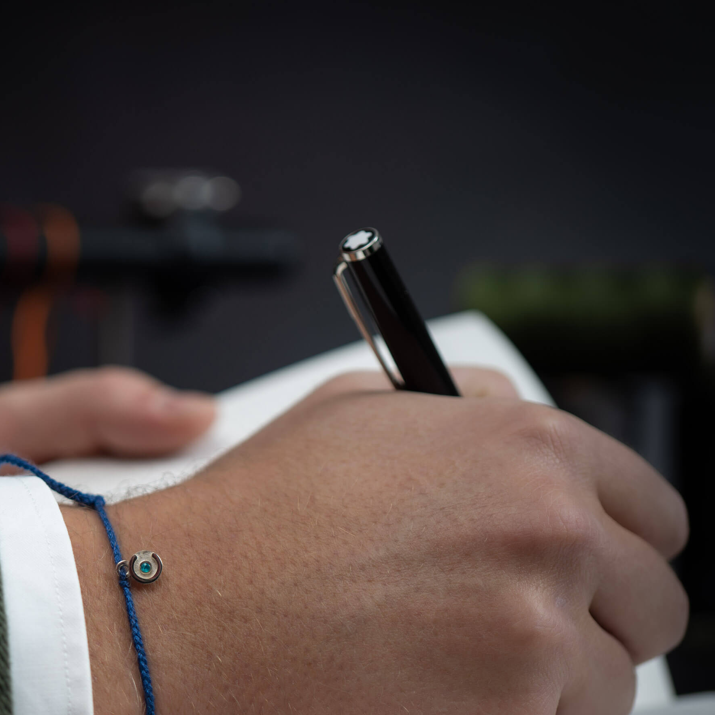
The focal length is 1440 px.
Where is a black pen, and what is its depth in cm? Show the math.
Pixel: (388, 315)
Edges: (346, 237), (433, 392)
Span in pixels = √((433 - 346)² + (392 - 237)²) = 178 px
Actual span ≈ 4.1 cm
Distance from the camera = focal length × actual span / span in pixels = 1440 × 4.1 / 178 = 33.2 cm
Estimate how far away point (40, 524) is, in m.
0.289
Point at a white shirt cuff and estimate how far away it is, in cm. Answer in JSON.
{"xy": [43, 654], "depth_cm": 27.7}
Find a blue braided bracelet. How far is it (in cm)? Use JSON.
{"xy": [123, 582], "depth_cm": 30.0}
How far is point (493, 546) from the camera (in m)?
0.298
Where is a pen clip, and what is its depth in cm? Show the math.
Pixel: (361, 324)
Edges: (334, 268), (399, 391)
Span in pixels = √((399 - 334)² + (391 - 268)²) = 139 px
Actual span ≈ 3.3 cm
Distance from the camera = focal length × actual span / span in pixels = 1440 × 3.3 / 139 = 34.2 cm
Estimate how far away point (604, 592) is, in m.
0.312
